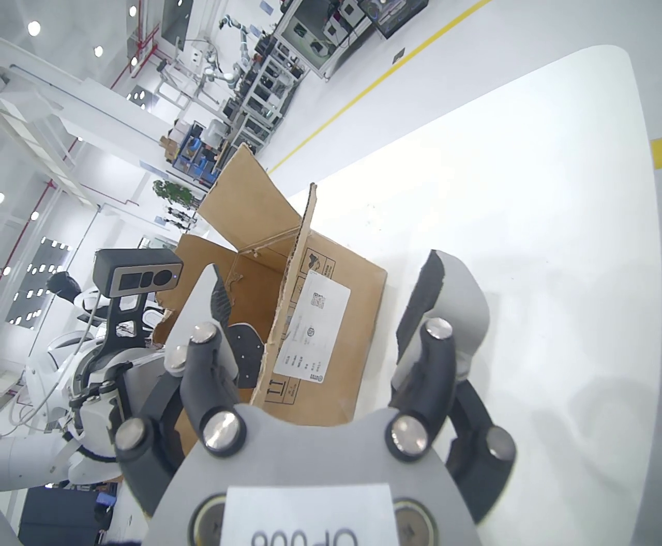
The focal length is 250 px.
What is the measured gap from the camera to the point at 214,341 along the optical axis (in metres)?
0.085

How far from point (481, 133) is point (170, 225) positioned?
7.436 metres

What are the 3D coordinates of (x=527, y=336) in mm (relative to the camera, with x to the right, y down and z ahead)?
(194, 66, 219)

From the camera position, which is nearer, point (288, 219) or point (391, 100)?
point (288, 219)

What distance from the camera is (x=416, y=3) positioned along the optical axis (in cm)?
189.0

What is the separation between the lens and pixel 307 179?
2.512m

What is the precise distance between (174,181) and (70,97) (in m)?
2.483

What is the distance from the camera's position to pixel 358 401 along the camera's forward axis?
341 millimetres

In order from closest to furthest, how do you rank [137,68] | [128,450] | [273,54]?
[128,450] → [273,54] → [137,68]

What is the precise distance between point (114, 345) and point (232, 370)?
23.1cm

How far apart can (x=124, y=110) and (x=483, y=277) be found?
7.445 meters

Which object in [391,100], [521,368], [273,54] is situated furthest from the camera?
[273,54]

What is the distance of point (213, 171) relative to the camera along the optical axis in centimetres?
551.5

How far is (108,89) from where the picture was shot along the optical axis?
4885mm

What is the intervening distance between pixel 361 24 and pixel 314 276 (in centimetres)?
343.3

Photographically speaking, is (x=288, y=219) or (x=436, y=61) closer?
(x=288, y=219)

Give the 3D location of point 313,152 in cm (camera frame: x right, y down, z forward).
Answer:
(-7.9, -123.4, 267.2)

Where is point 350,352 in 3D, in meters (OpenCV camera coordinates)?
(0.041, 0.118, 0.340)

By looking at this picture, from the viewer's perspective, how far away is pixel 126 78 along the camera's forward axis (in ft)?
17.997

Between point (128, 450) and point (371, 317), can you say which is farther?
point (371, 317)

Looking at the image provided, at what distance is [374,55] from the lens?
2.309 metres

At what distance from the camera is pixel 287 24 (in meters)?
2.833

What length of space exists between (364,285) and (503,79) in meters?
1.376
